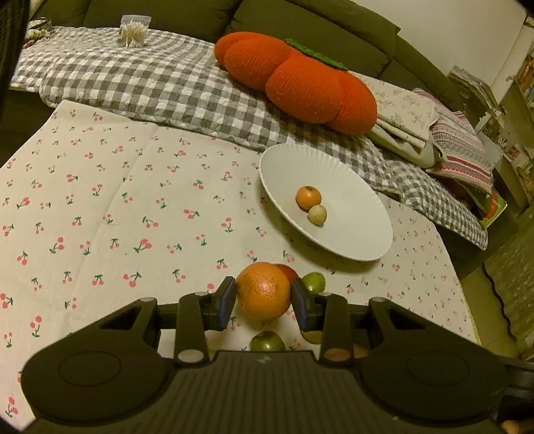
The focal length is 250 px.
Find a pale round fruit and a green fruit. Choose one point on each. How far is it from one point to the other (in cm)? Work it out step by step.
Pale round fruit: pixel (317, 214), depth ≈ 30.9 cm
Green fruit: pixel (267, 340), depth ≈ 17.7 cm
Gap in the image plane ≈ 12.1 cm
Depth gap = 30.9 − 17.7 = 13.2 cm
Total distance = √(gap in the image plane² + depth gap²) = √(12.1² + 13.2²) = 17.9 cm
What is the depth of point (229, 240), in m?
0.25
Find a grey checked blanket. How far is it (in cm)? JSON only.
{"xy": [150, 83], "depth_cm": 31.3}
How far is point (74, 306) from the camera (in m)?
0.15
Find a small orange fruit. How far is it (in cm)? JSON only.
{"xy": [307, 198], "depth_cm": 32.0}
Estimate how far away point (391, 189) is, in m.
0.45
